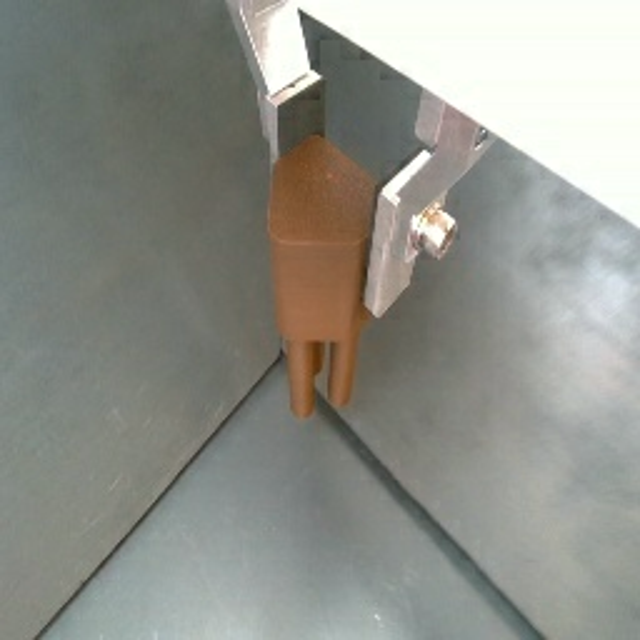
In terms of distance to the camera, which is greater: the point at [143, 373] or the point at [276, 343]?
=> the point at [276, 343]
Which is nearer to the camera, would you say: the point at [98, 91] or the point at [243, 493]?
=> the point at [98, 91]
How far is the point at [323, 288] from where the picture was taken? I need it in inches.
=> around 5.2 inches
